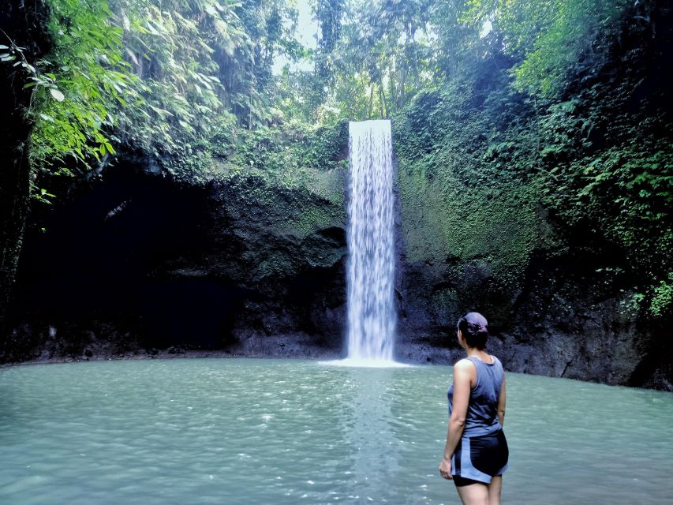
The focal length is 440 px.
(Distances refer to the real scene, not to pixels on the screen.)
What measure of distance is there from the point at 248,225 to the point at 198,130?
3.73 metres

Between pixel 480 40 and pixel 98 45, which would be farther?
pixel 480 40

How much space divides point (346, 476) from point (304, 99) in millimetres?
22331

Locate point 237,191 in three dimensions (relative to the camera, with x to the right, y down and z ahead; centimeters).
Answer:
(-342, -210, 1515)

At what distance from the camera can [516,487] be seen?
356 cm

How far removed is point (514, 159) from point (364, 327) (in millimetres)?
6889

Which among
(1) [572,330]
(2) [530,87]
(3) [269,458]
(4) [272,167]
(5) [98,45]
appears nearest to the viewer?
(3) [269,458]

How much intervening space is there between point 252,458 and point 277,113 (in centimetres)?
1749

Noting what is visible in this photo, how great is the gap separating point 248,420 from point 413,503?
293 cm

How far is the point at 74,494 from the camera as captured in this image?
328 centimetres

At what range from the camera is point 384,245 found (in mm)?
14914

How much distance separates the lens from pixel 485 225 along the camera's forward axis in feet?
42.2

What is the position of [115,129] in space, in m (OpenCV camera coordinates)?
(-6.23, -3.48, 12.43)

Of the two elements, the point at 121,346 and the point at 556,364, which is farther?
the point at 121,346

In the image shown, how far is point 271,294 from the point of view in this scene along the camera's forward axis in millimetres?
15336

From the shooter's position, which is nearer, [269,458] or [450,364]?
[269,458]

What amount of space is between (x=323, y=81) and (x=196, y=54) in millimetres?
8804

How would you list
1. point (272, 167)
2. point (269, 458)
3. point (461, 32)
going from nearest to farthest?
point (269, 458) < point (272, 167) < point (461, 32)

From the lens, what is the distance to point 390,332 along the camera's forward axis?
14172 mm

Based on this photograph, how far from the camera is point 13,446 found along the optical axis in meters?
4.34

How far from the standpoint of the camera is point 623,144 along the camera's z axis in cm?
1016

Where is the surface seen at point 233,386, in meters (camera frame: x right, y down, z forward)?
(-1.97, 2.55, 8.39)

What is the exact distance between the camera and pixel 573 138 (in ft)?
37.0
